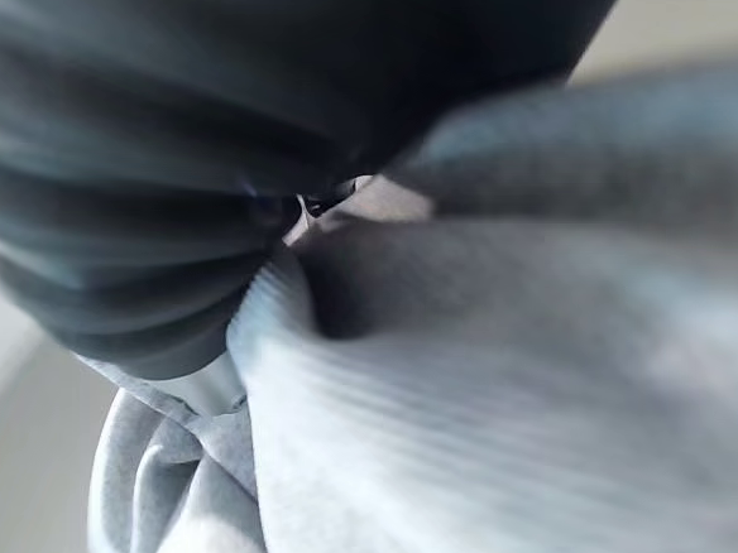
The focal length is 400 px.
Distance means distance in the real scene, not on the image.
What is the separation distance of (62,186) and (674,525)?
0.102m

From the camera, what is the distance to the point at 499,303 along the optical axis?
0.287 feet

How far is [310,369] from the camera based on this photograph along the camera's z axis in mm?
82

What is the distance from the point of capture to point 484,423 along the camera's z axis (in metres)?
0.070

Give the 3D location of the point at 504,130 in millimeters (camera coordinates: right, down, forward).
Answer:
(27, -29, 82)

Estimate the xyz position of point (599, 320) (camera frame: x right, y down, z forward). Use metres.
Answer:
(0.048, 0.009, 0.084)

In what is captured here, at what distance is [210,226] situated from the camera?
0.228 ft

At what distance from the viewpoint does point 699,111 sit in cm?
7.1

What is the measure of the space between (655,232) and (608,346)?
1.54 inches

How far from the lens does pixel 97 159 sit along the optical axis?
0.163 ft

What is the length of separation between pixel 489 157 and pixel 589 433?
0.057 metres

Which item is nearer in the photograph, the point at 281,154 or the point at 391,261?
the point at 281,154

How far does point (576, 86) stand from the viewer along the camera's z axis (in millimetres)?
77

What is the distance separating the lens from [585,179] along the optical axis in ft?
0.322

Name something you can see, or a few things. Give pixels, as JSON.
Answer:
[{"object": "ribbed cloth", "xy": [509, 399]}]

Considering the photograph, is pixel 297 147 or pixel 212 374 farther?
pixel 212 374
